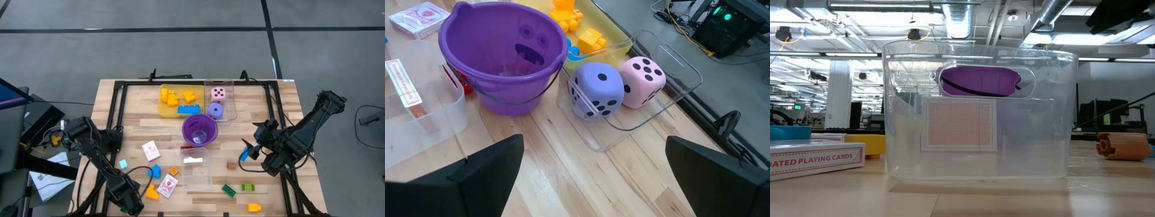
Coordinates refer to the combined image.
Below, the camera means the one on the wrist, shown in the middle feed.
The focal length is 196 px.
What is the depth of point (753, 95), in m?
2.148
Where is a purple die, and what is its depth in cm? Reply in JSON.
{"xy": [594, 90], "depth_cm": 32.2}
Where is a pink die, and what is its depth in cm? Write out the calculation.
Position in the image: (643, 81)
Opposite edges: (622, 63), (652, 98)
Size in pixels = sqrt((652 - 622)**2 + (98 - 63)**2) = 46 px
Real size ~ 9.1 cm
Distance = focal length * real size / size in pixels = 196 * 9.1 / 46 = 38.8 cm
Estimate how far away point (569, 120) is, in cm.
37.5
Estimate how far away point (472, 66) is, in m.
0.313
